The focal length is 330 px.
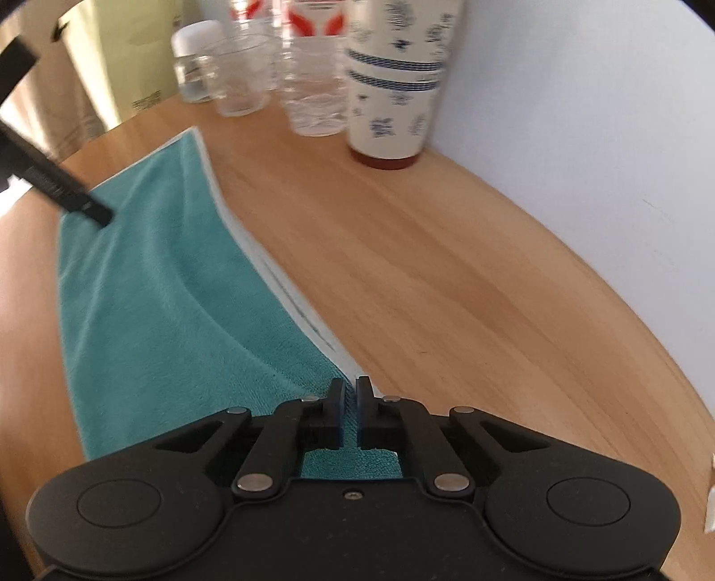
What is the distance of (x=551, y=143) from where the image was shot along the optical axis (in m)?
0.186

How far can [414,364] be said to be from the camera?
17.6 cm

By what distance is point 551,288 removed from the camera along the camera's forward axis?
0.662 feet

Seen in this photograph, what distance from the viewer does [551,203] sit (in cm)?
21.6

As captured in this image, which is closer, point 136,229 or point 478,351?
point 478,351

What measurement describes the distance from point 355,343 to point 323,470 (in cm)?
7.2

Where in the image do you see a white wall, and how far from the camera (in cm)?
[581, 112], 15.2 cm

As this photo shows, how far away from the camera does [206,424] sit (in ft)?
0.255

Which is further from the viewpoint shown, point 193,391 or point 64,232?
point 64,232

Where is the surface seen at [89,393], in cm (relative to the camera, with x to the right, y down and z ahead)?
(-15.9, 5.3, 15.7)

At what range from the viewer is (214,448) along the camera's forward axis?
0.067m

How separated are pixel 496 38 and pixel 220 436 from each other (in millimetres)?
273

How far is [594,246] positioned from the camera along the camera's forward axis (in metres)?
0.203

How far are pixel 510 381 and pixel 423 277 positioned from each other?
0.083 m

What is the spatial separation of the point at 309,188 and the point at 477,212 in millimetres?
131

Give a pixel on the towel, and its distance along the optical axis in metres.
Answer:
(148, 290), 0.194 metres

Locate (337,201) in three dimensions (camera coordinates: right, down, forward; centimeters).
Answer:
(-0.7, -7.8, 23.9)

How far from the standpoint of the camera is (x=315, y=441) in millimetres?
91

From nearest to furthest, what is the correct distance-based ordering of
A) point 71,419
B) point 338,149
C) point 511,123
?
point 71,419 → point 511,123 → point 338,149
